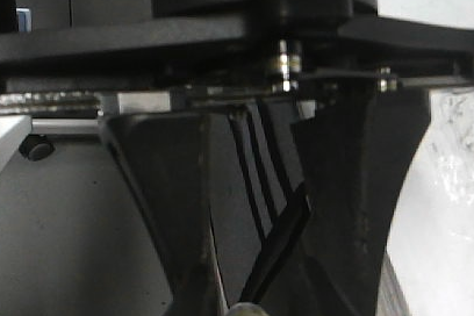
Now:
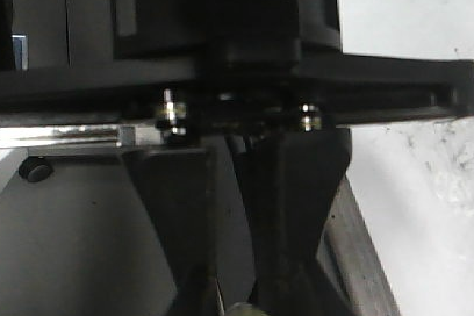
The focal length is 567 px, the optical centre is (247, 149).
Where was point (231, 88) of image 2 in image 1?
moved
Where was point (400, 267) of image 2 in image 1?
[403, 247]
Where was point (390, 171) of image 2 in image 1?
hidden
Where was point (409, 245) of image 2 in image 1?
[413, 225]
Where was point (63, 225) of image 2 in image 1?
[63, 204]
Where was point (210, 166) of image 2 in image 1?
moved
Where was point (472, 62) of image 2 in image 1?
moved
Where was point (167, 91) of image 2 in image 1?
moved
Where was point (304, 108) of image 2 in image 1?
moved
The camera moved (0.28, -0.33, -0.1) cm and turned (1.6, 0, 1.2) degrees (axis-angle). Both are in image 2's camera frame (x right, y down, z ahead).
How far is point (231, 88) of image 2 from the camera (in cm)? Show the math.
In image 1: it moved, so can't triangulate
Depth ~ 14.3 cm
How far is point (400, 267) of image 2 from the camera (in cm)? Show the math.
In image 1: (403, 247)
Lens distortion: small
With the camera's turn undone = (403, 247) rotated by (-1.6, 0, -1.2) degrees = (406, 260)
Parallax in y = 260 - 267 = -7 px, too small to triangulate
Depth ~ 27.3 cm
